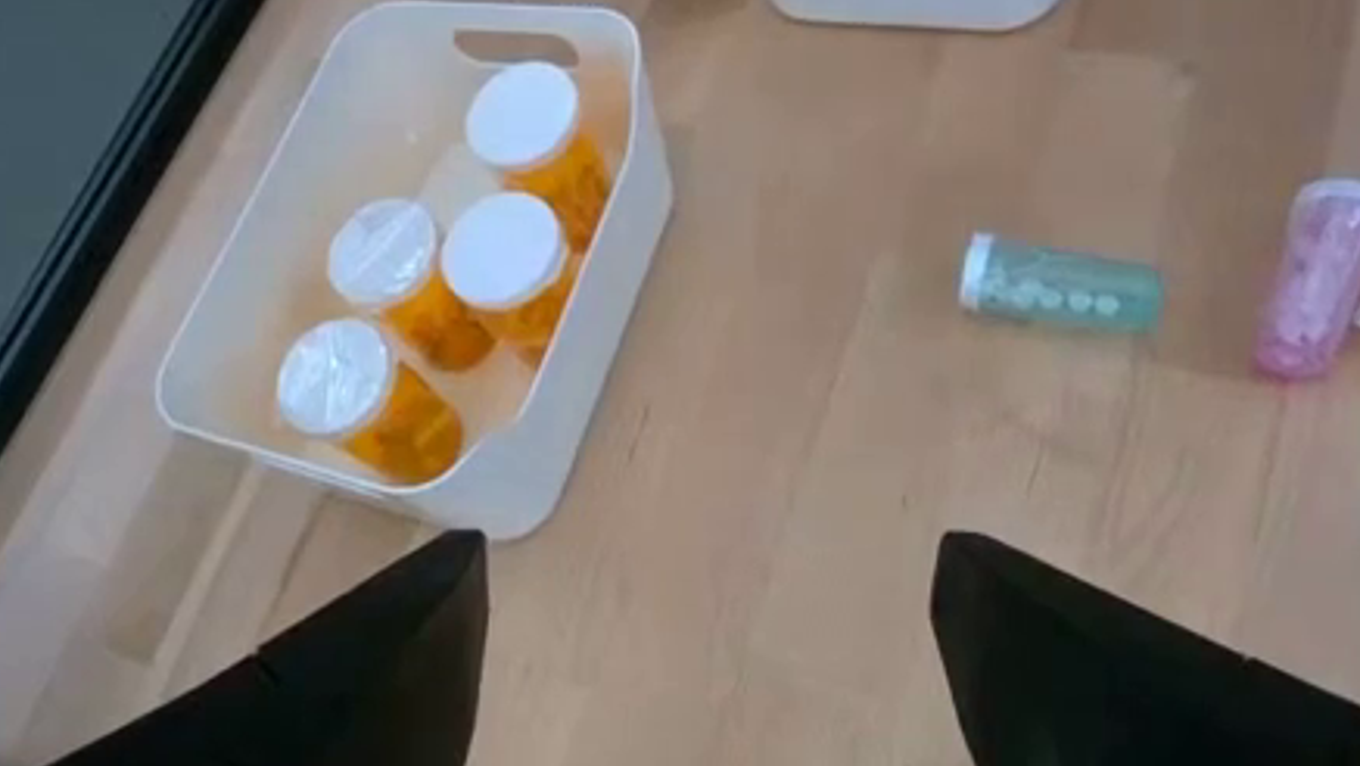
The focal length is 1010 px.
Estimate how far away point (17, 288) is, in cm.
190.3
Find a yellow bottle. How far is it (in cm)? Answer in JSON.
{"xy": [530, 141], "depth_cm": 37.8}
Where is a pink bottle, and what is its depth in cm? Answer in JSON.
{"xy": [1339, 219], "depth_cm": 32.4}
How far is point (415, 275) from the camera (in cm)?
37.1
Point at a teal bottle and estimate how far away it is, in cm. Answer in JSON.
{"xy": [1034, 284], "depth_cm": 35.4}
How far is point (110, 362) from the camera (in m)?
0.503
